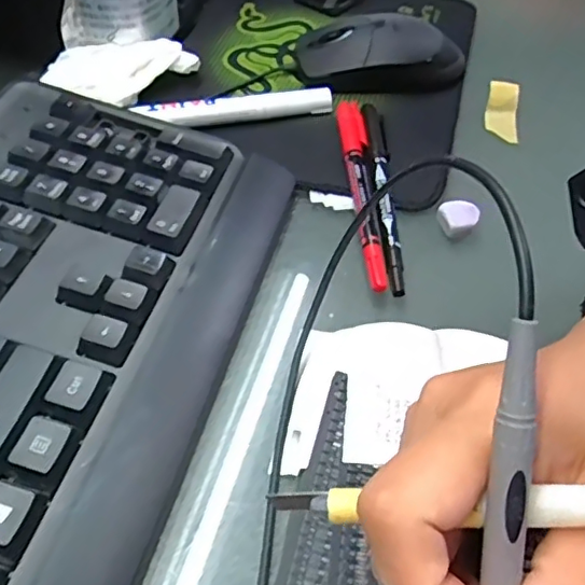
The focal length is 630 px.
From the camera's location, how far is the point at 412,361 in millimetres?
256

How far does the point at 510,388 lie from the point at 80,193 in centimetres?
21.9

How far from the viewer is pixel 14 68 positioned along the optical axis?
1.359 ft

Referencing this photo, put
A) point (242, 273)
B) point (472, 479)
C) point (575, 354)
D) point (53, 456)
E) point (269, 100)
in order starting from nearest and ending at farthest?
point (472, 479) → point (575, 354) → point (53, 456) → point (242, 273) → point (269, 100)

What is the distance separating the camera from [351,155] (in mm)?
355

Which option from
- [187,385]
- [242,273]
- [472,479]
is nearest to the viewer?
[472,479]

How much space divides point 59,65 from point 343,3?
22.3 cm

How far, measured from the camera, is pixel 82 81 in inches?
15.23

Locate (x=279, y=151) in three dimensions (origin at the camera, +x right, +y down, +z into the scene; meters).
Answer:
(-0.007, -0.084, 0.372)

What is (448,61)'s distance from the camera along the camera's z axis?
1.380ft

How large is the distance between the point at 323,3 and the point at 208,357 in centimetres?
33.8

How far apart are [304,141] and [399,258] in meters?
0.10

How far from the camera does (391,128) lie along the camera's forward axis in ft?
1.24

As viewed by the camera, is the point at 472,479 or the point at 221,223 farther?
the point at 221,223

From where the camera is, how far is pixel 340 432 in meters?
0.24

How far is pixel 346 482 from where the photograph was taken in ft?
0.77

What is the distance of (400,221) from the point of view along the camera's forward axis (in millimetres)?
329

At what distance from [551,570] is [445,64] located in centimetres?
34.8

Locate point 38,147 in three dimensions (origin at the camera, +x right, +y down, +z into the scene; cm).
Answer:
(-12.2, -7.0, 30.8)

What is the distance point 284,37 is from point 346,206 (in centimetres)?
17.7

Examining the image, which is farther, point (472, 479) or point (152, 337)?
point (152, 337)

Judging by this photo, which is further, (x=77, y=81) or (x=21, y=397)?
(x=77, y=81)

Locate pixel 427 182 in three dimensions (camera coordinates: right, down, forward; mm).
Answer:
(77, -63, 353)
